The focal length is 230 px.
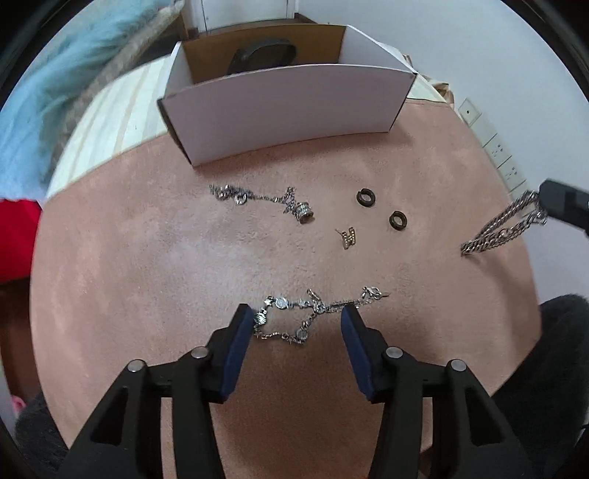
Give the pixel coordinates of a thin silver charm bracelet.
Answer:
[295,313]

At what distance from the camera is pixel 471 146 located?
0.635 ft

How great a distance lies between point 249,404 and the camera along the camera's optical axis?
111 millimetres

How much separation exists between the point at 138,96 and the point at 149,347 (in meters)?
0.31

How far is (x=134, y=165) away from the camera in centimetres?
15.9

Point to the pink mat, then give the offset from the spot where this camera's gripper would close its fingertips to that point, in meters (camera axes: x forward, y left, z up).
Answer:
(147, 265), offset (0.003, 0.103, 0.024)

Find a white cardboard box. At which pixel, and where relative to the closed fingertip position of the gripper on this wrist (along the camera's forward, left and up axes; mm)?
[280,114], offset (7, 11, 129)

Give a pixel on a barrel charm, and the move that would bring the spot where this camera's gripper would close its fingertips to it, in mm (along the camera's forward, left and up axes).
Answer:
(303, 212), offset (17, -5, 60)

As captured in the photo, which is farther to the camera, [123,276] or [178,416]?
[123,276]

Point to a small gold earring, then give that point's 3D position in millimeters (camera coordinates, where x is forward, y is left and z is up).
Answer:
(348, 237), at (147, -35, 9)

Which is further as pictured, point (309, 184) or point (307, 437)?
point (309, 184)

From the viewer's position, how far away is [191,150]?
141 millimetres

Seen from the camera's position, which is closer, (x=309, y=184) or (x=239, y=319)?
(x=239, y=319)

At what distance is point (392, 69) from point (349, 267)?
0.15 metres

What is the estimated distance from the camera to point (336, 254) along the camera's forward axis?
14.3cm

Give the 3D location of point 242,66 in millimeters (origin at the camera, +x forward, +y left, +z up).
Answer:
(154, 49, 170)

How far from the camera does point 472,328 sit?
0.13m

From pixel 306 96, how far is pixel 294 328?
5.87 inches

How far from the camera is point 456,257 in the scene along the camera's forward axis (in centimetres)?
14.7

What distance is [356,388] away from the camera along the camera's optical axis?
117 millimetres

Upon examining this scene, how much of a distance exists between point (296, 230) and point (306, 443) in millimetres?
141

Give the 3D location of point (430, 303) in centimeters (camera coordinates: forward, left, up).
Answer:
(13.5, -9.4, -3.7)
